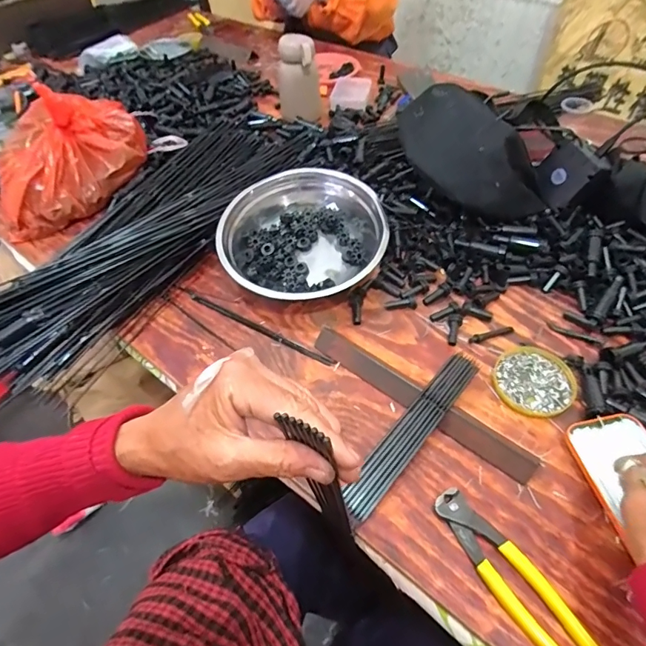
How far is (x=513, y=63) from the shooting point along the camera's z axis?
1.72 m

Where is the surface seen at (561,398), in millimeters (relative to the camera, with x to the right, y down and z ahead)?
(257, 81, 470)

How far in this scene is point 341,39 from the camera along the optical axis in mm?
1297

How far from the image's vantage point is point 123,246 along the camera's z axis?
60.0 centimetres

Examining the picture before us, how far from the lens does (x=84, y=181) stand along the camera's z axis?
0.69 metres

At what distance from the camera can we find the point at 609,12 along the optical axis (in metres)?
1.28

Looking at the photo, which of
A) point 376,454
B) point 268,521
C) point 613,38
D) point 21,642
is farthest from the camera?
point 613,38

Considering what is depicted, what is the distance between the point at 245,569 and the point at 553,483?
0.38 meters

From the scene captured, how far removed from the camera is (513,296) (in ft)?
1.88

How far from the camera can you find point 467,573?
37.8 centimetres

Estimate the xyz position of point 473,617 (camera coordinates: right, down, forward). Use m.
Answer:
(0.124, 0.243, 0.359)

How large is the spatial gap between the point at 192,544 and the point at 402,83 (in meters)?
1.01

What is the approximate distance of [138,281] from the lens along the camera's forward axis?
1.894 feet

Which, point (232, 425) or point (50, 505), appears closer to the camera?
point (232, 425)

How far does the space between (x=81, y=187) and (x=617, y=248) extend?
785 mm

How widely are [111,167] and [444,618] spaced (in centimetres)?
74.4

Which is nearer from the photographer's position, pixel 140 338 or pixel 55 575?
pixel 140 338

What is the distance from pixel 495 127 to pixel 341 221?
0.24m

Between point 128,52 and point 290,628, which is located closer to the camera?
point 290,628

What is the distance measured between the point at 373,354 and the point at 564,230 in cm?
32.9

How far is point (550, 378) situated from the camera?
0.49 m

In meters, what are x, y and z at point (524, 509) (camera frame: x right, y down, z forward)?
(0.190, 0.175, 0.409)

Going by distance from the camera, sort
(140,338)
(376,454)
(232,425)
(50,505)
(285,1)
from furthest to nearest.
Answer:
(285,1) > (140,338) > (376,454) > (50,505) > (232,425)
